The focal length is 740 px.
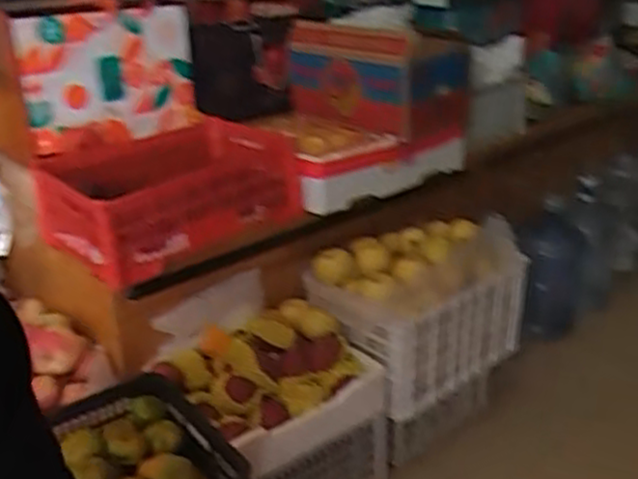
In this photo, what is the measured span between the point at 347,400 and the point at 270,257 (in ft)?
1.404

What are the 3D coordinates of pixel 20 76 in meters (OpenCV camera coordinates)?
(-0.710, -0.387, 1.791)

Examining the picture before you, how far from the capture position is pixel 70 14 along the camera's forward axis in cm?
174.5

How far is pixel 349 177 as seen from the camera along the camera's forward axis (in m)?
1.810

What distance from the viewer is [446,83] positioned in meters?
1.783

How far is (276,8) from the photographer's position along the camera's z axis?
2058mm

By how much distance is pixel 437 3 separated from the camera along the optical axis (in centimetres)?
250.4

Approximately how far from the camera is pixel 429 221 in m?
2.019

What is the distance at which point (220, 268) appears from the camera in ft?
5.823

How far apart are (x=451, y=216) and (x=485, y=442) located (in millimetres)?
623

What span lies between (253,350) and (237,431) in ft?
0.685

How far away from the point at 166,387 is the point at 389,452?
648mm

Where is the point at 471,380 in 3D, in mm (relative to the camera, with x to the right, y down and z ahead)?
(420, 389, 2027)

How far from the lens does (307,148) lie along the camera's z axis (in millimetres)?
1800

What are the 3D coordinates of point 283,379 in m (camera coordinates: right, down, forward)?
(-0.078, 0.304, 1.619)

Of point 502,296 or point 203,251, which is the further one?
point 502,296

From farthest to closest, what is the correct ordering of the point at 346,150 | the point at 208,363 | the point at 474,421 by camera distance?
the point at 474,421
the point at 346,150
the point at 208,363

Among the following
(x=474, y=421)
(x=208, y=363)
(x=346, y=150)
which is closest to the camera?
(x=208, y=363)

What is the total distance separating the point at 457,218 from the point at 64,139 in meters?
1.052

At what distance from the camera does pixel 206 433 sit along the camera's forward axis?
1.433 m

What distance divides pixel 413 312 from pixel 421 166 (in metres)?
0.444

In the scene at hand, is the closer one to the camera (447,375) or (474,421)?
(447,375)
